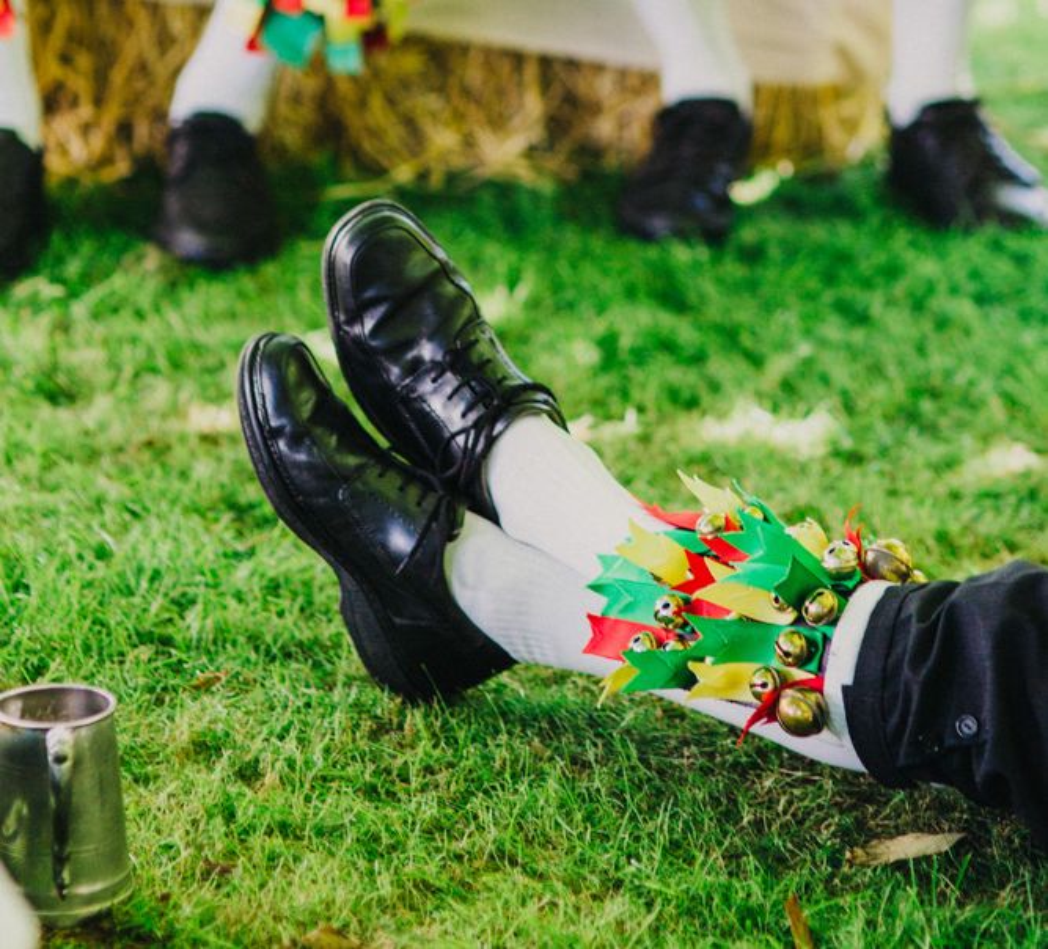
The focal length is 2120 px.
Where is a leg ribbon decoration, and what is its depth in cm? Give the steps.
Location: (732, 605)
Edges: (588, 618), (921, 580)
Size in pixels = sqrt((921 - 588)**2 + (618 - 580)**2) = 335 px
Physical size ~ 21.0 cm
Depth = focal length * physical size / size in pixels = 2120 * 21.0 / 335 = 132.9 cm
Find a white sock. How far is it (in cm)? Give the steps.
Location: (561, 627)
Edges: (445, 555), (863, 769)
Size in pixels = sqrt((863 - 445)**2 + (769 - 555)**2) = 470 px
Physical size ~ 32.2 cm
Depth = focal length * physical size / size in pixels = 2120 * 32.2 / 470 = 145.2 cm
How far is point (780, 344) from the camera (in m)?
2.190
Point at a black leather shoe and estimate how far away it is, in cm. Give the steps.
Location: (360, 525)
Edges: (253, 340), (461, 688)
Size in pixels = sqrt((461 - 253)**2 + (688 - 340)**2) = 405 px
Physical size ~ 28.2 cm
Depth = focal length * physical size / size in pixels = 2120 * 28.2 / 405 = 147.6 cm
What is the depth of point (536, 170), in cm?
274.0
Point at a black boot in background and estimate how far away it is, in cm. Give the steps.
Location: (216, 195)
Edges: (203, 113), (225, 266)
Size in pixels = sqrt((225 - 203)**2 + (266 - 113)**2) = 155 px
Physical size ~ 16.6 cm
Depth = focal length * physical size / size in pixels = 2120 * 16.6 / 155 = 227.0 cm
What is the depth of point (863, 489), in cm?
185.7
